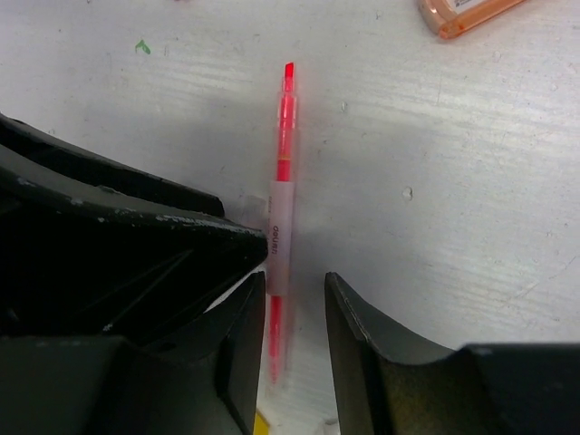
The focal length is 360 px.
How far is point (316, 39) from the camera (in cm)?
13.5
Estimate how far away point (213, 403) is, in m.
0.062
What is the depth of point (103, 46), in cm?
16.0
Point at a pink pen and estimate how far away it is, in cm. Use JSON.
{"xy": [283, 188], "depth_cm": 14.7}
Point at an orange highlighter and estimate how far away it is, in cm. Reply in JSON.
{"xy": [449, 18], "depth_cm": 11.2}
